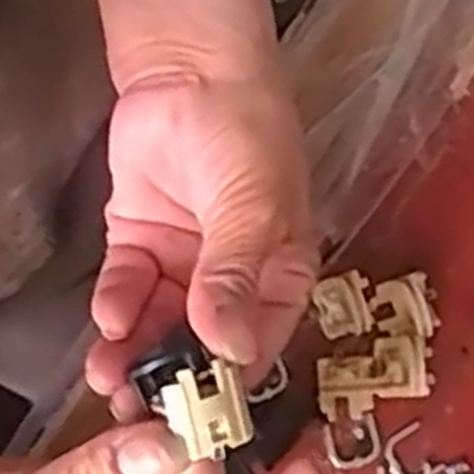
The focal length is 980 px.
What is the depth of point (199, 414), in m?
0.242
